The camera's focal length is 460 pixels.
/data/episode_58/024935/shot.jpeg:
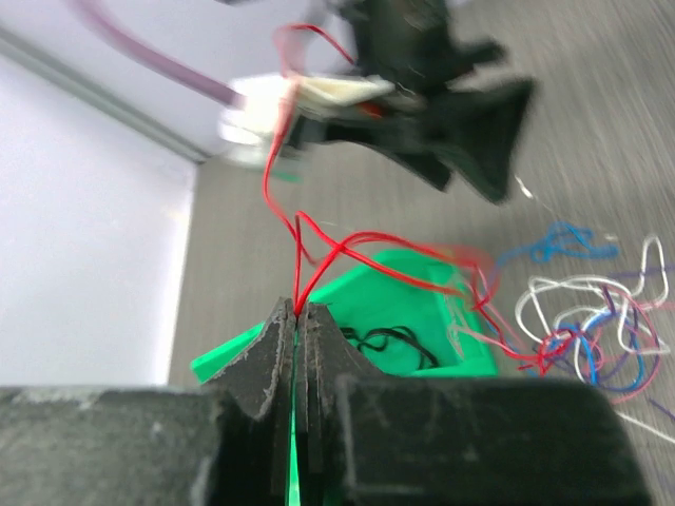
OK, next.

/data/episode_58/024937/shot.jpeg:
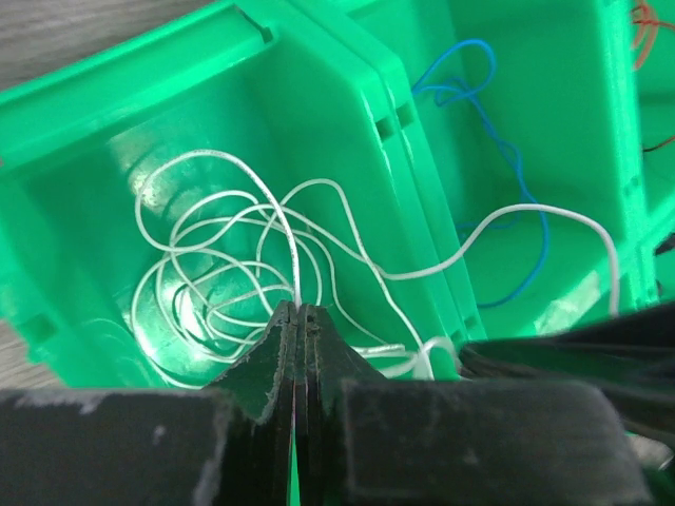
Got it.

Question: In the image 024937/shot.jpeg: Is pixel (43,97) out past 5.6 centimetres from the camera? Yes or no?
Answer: yes

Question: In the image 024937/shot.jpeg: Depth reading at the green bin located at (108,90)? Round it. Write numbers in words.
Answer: fourteen centimetres

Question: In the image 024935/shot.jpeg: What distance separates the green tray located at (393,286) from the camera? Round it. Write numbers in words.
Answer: forty-four centimetres

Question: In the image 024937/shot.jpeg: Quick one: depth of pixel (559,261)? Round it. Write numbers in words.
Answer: twenty-four centimetres

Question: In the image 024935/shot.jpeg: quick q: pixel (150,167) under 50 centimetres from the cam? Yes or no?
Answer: no

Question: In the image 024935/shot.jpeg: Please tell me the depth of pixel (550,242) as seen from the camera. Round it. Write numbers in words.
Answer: forty centimetres

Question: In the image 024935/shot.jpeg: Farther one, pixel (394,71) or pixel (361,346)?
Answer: pixel (361,346)

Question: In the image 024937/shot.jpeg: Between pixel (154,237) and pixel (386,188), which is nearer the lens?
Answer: pixel (386,188)

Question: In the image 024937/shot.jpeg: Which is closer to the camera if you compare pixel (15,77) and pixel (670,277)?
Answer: pixel (15,77)

